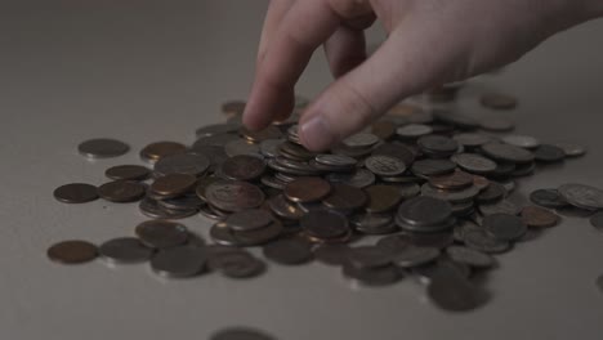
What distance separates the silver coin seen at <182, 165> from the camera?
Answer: About 0.464 m
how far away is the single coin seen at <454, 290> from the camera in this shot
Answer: About 0.388 m
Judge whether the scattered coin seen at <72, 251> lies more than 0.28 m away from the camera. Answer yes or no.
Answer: Yes
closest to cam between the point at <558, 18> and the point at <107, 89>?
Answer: The point at <558, 18>
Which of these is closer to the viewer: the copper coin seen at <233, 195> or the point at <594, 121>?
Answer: The copper coin seen at <233, 195>
